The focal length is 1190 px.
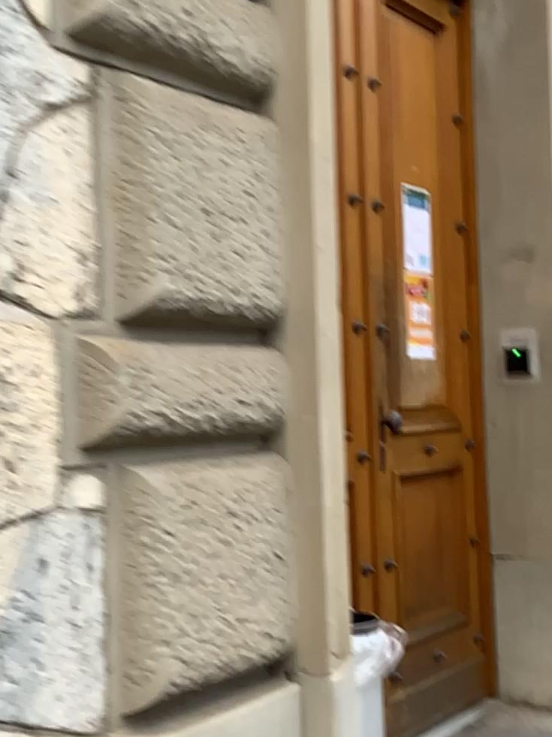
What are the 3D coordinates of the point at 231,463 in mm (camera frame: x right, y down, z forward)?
(-95, 203, 2540)

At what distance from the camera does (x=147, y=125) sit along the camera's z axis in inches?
92.4

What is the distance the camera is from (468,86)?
4.51 meters

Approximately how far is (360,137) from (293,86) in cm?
109

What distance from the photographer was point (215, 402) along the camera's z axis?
2488mm

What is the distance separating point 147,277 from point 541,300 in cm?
243

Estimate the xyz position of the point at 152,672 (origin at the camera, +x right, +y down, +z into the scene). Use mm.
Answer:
(-239, 587, 2311)

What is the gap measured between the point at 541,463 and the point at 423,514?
0.48 m

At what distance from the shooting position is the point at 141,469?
2.32 m

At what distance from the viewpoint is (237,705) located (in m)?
2.52

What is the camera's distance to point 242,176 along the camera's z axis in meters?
2.57

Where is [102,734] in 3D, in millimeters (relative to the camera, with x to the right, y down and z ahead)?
(-323, 679, 2214)

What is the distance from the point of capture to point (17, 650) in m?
2.08

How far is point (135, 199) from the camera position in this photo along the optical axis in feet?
7.65

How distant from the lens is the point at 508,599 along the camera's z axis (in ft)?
14.5
